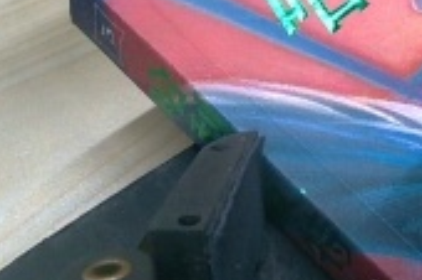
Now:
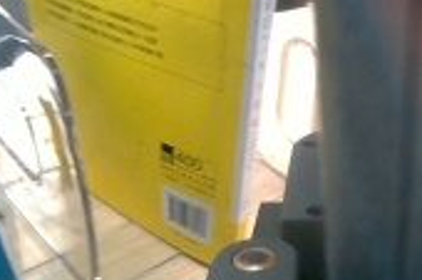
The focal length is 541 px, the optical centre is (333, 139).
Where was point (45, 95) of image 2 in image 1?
out of view
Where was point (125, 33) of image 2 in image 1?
out of view
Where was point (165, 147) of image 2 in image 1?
out of view
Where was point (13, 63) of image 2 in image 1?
out of view
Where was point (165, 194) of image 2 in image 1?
out of view
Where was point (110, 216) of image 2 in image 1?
out of view
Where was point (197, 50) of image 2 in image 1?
out of view
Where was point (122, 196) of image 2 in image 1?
out of view
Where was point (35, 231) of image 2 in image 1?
out of view
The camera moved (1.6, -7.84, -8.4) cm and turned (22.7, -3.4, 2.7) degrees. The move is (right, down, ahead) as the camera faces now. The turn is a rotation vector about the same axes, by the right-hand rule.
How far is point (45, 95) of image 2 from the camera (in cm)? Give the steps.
Same point in image 1: out of view, so can't triangulate
Depth by eye ≈ 23.1 cm
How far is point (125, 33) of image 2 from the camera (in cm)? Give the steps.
Same point in image 1: out of view, so can't triangulate
Depth by eye ≈ 27.1 cm
